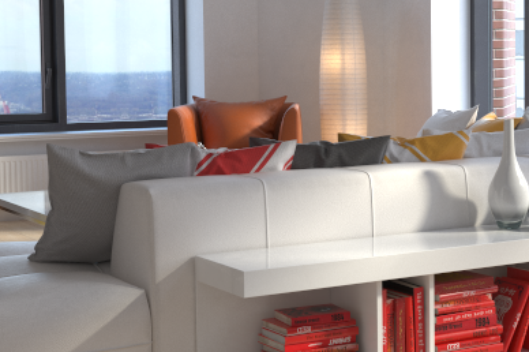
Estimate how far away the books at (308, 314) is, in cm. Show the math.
Edges: (275, 319), (349, 312)
Real span ≈ 24.3 cm
Span in the image = √((349 - 275)² + (319 - 312)²) = 74 px
Focal length ≈ 1210 px
Depth = focal length × real span / span in the image = 1210 × 24.3 / 74 = 397.3 cm
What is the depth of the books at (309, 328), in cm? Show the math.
Edges: (263, 326), (356, 328)
Real span ≈ 30.3 cm
Span in the image = √((356 - 263)² + (328 - 326)²) = 93 px
Depth = focal length × real span / span in the image = 1210 × 30.3 / 93 = 394.2 cm
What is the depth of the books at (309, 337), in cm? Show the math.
Edges: (261, 335), (357, 334)
Real span ≈ 31.6 cm
Span in the image = √((357 - 261)² + (335 - 334)²) = 96 px
Depth = focal length × real span / span in the image = 1210 × 31.6 / 96 = 398.3 cm
